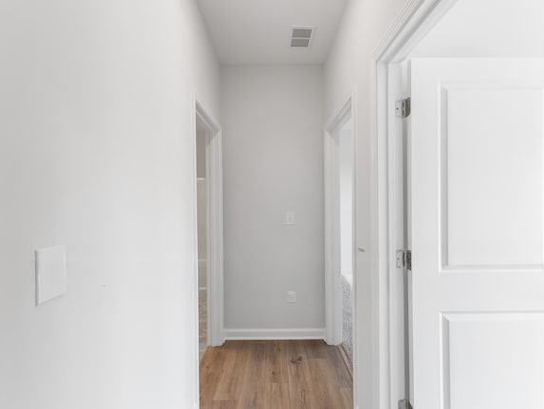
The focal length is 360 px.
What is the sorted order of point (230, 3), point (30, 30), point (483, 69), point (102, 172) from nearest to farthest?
1. point (30, 30)
2. point (102, 172)
3. point (483, 69)
4. point (230, 3)

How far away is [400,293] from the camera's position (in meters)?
1.61

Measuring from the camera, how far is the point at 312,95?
3364mm

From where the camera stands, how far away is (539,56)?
1.56m

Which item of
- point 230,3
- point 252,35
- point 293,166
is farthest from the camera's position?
point 293,166

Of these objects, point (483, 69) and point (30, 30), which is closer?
point (30, 30)

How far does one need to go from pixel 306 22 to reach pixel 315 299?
237 centimetres

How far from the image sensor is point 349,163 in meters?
5.40

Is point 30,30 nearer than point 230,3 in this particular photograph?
Yes

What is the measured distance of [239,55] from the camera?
310 cm

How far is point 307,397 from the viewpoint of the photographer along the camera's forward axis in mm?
2350

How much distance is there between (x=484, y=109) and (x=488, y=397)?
1.20 metres

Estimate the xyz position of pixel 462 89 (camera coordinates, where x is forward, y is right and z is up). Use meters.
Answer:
(1.51, 0.81, 0.49)

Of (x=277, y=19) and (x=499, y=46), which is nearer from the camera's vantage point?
(x=499, y=46)

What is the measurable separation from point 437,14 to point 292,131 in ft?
7.28

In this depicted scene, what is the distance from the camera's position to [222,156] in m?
3.32

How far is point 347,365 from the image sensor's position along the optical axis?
281cm

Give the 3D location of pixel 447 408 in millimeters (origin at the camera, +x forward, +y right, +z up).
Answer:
(1507, 747, -865)

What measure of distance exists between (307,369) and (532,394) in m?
1.59

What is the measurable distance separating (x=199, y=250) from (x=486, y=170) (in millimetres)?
3442

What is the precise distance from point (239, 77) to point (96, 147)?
8.45ft

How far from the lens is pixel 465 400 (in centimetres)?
149

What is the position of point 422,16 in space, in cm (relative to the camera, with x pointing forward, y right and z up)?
(121, 51, 64)
